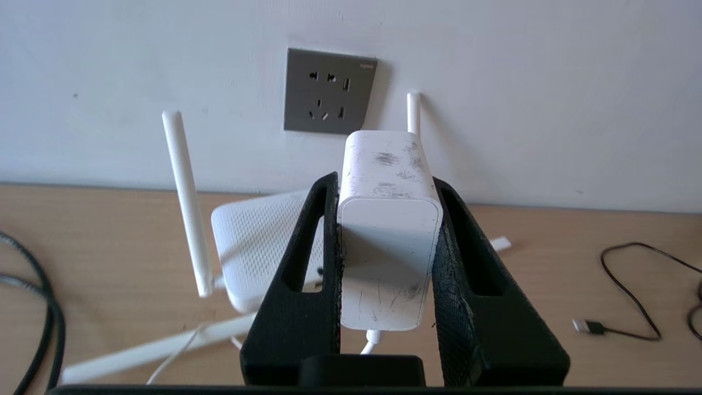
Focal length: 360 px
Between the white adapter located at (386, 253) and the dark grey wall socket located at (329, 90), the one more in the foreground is the white adapter.
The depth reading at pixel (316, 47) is 33.4 cm.
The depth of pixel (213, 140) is 39.7 cm.
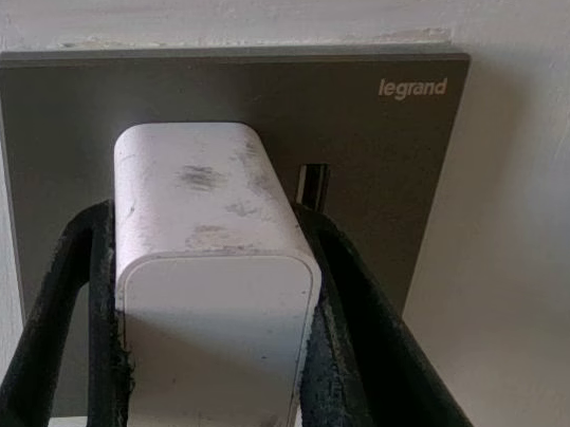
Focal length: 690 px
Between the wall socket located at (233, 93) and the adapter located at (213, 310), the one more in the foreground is the adapter.
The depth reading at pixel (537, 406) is 19.8 cm.
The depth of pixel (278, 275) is 9.9 cm.
